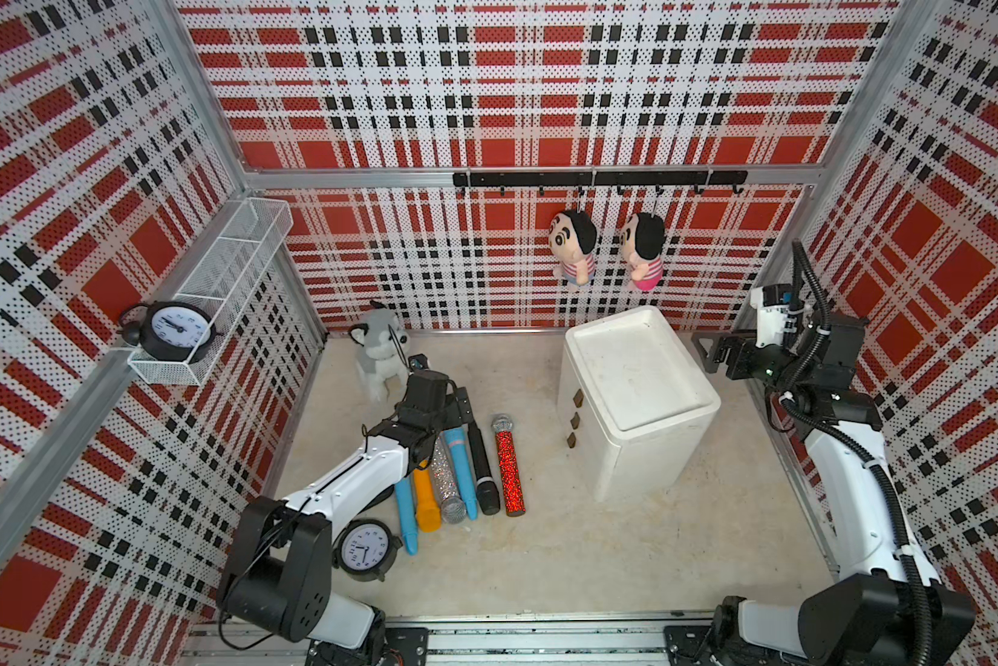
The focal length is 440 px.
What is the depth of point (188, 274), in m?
0.735
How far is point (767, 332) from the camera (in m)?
0.660
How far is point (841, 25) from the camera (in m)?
0.740
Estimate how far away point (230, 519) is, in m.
0.888
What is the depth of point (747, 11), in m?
0.723
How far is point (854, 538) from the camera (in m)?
0.442
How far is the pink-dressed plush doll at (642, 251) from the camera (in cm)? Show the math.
Endpoints: (642, 212), (642, 290)
Actual size ~ 17.0 cm
Size in pixels = 290 - 212 = 78 px
Distance = focal length * actual size / size in pixels = 440 * 17.0 / 78 = 95.9 cm
